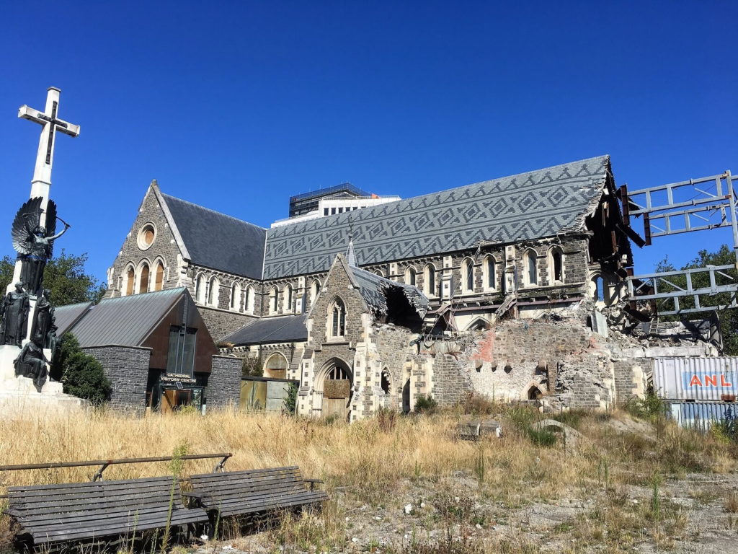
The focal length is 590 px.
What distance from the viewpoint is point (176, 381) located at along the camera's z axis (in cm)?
2189

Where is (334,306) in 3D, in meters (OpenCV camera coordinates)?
(-1.45, 1.24, 25.11)

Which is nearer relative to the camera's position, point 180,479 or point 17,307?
point 180,479

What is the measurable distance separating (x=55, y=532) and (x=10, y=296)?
32.5 feet

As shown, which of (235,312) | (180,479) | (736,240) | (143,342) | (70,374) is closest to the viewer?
(180,479)

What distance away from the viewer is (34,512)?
5781 millimetres

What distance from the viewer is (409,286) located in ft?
94.6

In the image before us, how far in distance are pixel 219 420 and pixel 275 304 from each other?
25.9 metres

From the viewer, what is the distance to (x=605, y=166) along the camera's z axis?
3156cm

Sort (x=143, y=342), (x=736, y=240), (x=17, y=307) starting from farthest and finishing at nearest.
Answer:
(x=736, y=240)
(x=143, y=342)
(x=17, y=307)

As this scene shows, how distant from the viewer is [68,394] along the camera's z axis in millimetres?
15406

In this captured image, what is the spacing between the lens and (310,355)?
2517 cm

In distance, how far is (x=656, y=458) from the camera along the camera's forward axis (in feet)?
46.7

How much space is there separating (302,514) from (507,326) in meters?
18.4

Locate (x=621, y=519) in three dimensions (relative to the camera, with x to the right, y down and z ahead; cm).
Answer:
(345, 330, 810)

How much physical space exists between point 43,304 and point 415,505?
10.5 m

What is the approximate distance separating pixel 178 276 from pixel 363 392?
53.9 ft

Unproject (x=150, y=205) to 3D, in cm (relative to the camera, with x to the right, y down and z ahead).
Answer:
(-1390, -457, 3781)

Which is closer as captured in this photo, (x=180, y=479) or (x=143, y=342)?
(x=180, y=479)

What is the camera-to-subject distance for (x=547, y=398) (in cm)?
2217

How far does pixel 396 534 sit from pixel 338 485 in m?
2.76

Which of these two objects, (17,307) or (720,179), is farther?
(720,179)

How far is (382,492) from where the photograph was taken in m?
9.62
